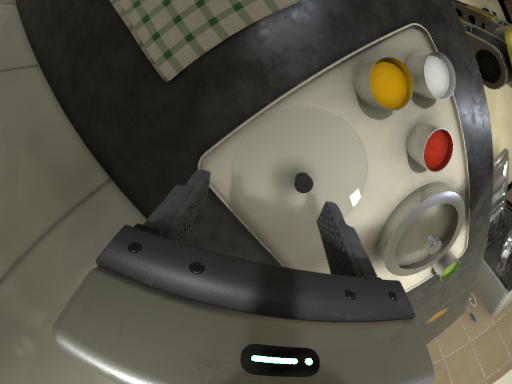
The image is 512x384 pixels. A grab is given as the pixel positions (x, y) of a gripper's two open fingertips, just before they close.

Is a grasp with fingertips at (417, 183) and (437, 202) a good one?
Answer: No

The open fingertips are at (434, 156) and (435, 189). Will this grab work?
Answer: No

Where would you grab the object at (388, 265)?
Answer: [[381, 267], [398, 253]]

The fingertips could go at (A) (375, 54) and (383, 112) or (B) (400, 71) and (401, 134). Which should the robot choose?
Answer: A

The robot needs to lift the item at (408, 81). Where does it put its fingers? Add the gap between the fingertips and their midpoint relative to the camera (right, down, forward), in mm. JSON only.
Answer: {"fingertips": [[373, 50], [379, 116]], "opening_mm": 81, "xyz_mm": [143, -128, 195]}

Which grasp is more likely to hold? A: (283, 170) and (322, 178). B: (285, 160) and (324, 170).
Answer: A

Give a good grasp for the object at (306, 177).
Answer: [[285, 184], [318, 174]]

